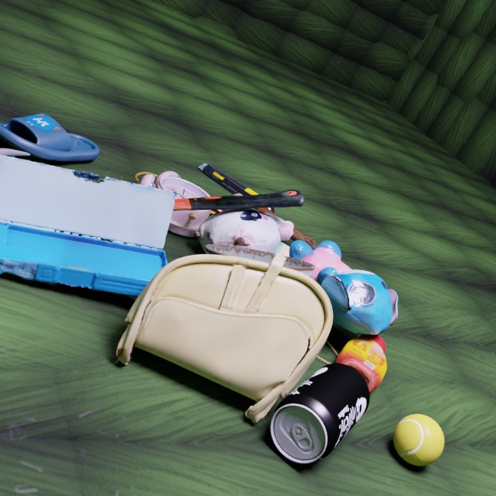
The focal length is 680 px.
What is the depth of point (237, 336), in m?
0.770
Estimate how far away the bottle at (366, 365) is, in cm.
102.0
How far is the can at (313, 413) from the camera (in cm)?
82.7
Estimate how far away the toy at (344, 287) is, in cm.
105.4
